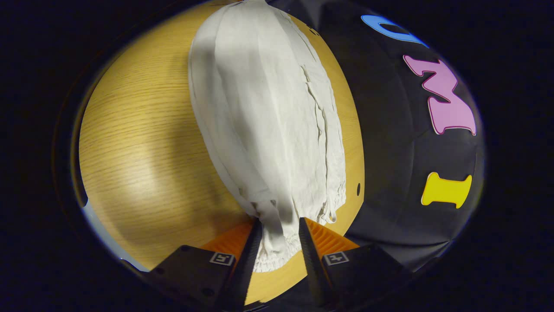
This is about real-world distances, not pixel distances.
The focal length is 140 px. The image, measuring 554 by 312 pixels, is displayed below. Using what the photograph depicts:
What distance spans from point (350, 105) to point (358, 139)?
6.18 inches

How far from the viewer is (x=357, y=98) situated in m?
0.533

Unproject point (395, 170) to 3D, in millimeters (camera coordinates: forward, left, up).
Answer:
(444, -513, -52)

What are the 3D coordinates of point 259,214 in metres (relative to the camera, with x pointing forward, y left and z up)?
(0.125, 0.018, -0.061)

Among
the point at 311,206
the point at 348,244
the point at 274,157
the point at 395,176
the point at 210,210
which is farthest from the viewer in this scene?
the point at 395,176

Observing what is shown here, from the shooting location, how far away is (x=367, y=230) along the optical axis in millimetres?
535

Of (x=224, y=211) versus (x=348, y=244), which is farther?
(x=224, y=211)

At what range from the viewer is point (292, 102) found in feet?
0.563

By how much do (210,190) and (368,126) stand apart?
0.663 meters

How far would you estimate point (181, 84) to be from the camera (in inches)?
3.26

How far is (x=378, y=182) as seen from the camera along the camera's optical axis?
0.529 m

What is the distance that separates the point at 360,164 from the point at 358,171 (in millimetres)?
58

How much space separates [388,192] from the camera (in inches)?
18.92

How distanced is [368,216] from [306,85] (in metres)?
0.732

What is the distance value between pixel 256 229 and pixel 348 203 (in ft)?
1.202

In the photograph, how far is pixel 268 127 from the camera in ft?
0.447

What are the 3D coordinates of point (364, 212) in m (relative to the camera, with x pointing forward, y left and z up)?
(0.581, -0.453, -0.315)

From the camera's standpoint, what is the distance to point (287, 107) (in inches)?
6.47

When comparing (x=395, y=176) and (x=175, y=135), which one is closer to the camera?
(x=175, y=135)

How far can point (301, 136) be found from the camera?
183mm

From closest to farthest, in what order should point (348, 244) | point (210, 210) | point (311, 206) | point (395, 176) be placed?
point (348, 244) < point (210, 210) < point (311, 206) < point (395, 176)

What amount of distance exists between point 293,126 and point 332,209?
0.203 meters

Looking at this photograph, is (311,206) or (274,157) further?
(311,206)
